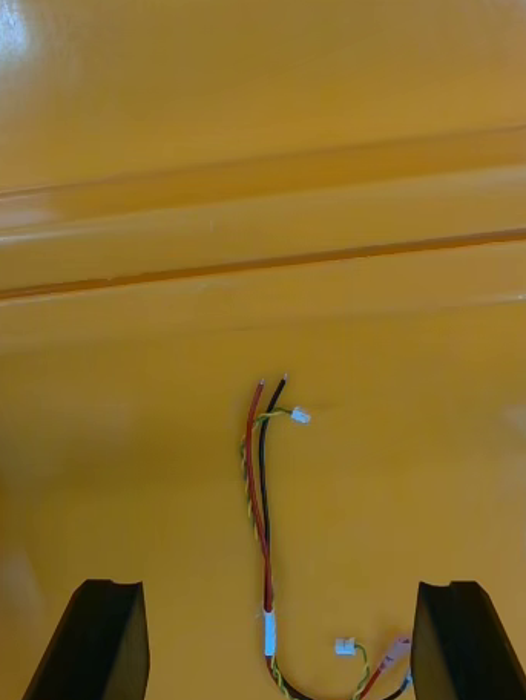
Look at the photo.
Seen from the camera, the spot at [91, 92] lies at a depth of 193 mm.
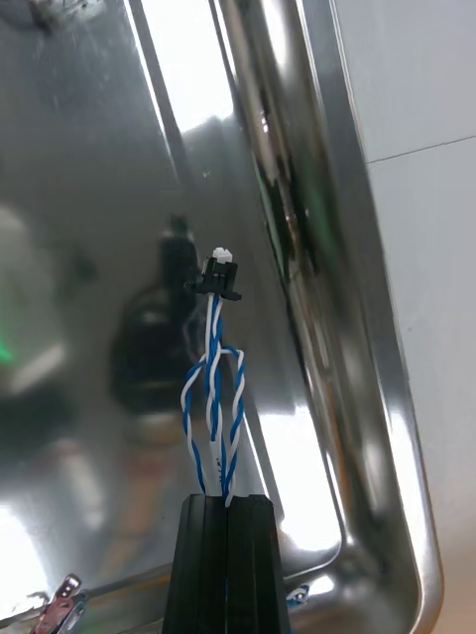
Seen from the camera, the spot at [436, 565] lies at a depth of 151 mm.
